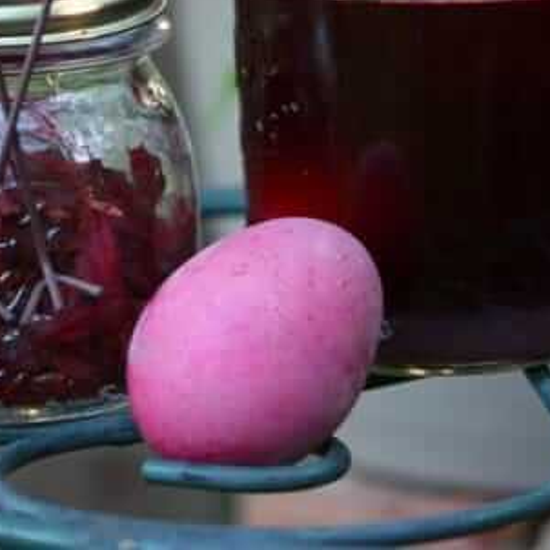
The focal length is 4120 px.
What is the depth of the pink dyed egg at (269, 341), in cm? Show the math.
Edge pixels: (130, 340), (380, 340)
True size ~ 4.4 cm
Size in the image = 380 - 130 = 250 px
Depth = focal length * true size / size in the image = 4120 * 4.4 / 250 = 72.5 cm
